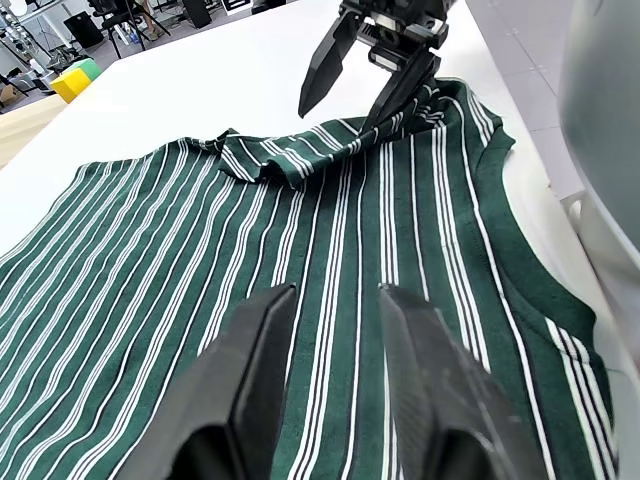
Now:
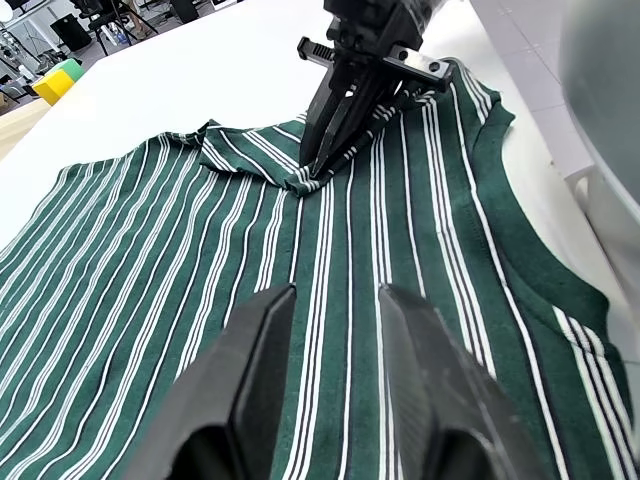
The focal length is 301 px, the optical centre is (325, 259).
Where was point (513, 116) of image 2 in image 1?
[513, 141]
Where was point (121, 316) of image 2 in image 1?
[140, 310]
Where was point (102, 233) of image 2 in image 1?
[121, 230]
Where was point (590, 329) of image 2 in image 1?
[578, 339]
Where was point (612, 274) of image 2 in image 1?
[599, 290]
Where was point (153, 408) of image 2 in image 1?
[167, 399]
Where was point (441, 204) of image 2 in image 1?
[446, 220]
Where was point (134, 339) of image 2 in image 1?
[153, 332]
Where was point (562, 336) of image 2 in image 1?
[552, 345]
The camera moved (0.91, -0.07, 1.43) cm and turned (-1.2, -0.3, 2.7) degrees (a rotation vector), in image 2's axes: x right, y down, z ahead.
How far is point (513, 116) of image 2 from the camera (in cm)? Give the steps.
In image 1: (513, 141)
Lens distortion: small
Corrected for the turn = (513, 141) rotated by (1.2, 0.3, -2.7) degrees = (511, 124)
Disparity in y = 124 - 116 = 8 px, too small to triangulate
Depth ≈ 19.7 cm
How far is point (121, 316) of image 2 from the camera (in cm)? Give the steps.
In image 1: (140, 310)
Lens distortion: small
Corrected for the turn = (140, 310) rotated by (1.2, 0.3, -2.7) degrees = (145, 312)
Disparity in x = 145 - 121 = 24 px
Pixels from centre = 145 - 325 = -180 px
Depth = (focal length × move right - pixels from centre × move ahead) / disparity = (301 × 0.91 - (-180) × 1.43) / 24 = (273.91 - (-257.4)) / 24 = 531.31 / 24 = 22.1 cm
